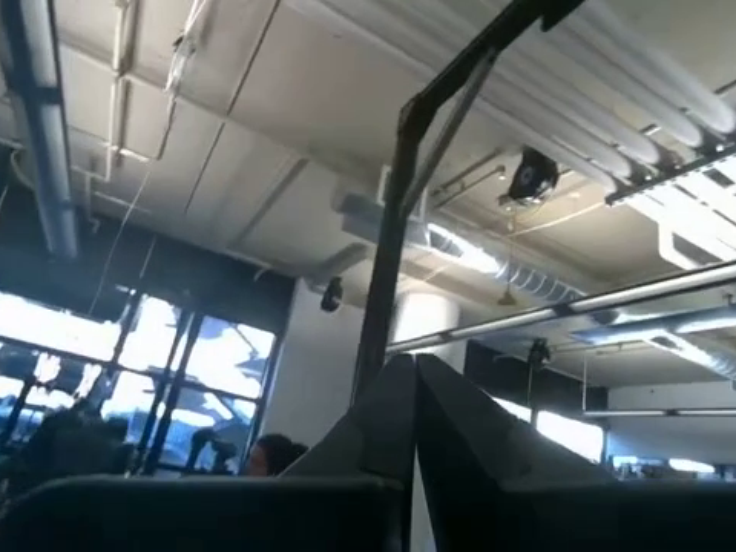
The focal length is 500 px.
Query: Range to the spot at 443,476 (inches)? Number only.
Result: 3.1
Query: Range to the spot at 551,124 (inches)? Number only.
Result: 85.9
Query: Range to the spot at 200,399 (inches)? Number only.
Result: 161.6
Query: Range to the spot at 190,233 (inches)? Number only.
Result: 172.3
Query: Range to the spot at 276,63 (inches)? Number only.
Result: 103.2
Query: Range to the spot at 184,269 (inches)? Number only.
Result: 173.2
